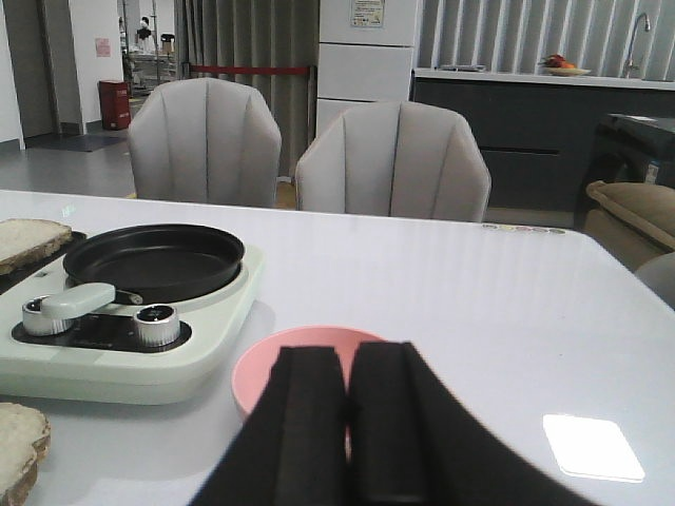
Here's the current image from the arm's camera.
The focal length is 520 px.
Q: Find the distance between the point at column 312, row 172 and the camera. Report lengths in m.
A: About 1.281 meters from the camera.
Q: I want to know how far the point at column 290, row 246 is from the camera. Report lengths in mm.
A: Its depth is about 755 millimeters.
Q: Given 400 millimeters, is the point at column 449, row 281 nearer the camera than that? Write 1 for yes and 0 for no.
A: 0
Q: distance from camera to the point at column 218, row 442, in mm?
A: Roughly 373 millimeters.
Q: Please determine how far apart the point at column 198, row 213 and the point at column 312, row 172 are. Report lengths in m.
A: They're about 0.455 meters apart.
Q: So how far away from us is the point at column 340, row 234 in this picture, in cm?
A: About 81.6 centimeters from the camera.
